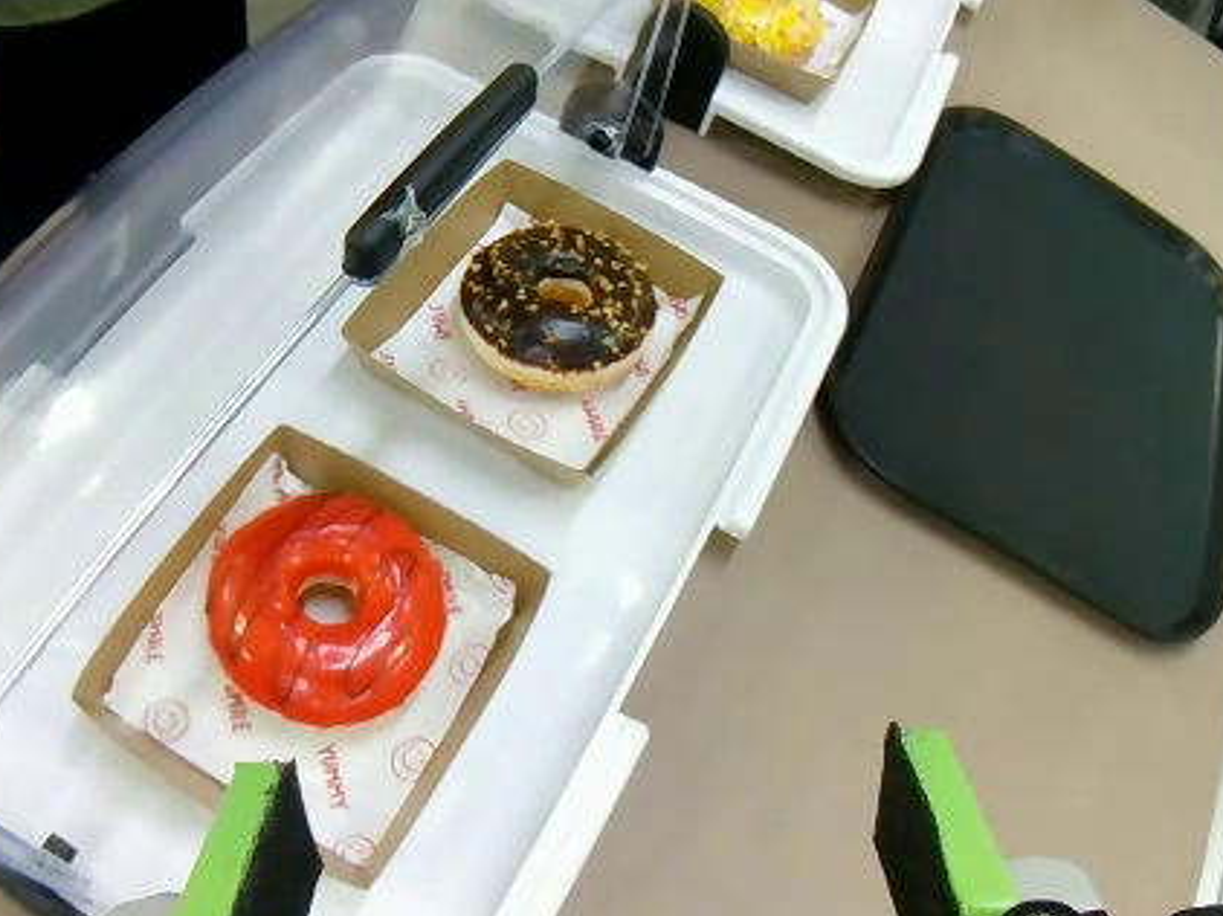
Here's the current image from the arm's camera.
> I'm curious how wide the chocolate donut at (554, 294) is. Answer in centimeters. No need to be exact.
9 cm.
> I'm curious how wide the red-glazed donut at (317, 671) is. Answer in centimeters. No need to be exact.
9 cm.
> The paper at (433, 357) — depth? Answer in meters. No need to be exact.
0.49 m.
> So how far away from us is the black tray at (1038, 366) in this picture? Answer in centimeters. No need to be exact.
56 cm.
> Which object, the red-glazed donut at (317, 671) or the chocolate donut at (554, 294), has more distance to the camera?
The chocolate donut.
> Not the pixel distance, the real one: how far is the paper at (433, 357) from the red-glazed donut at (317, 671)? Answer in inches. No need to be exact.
7 in.
